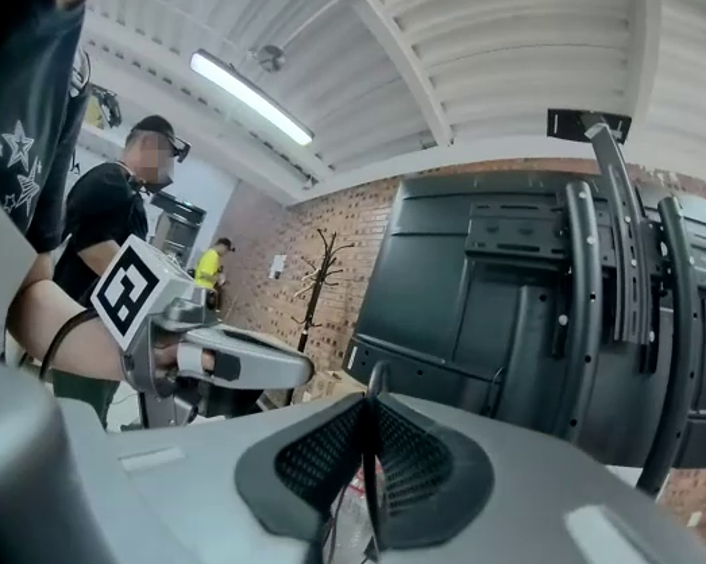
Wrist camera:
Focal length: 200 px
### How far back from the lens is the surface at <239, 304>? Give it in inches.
116.6 in

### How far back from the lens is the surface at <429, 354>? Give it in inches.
16.5 in

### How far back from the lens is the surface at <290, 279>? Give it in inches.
86.8 in

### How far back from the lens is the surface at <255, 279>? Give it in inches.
110.5 in

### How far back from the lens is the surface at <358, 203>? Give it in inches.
74.5 in

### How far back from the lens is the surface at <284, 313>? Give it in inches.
82.6 in

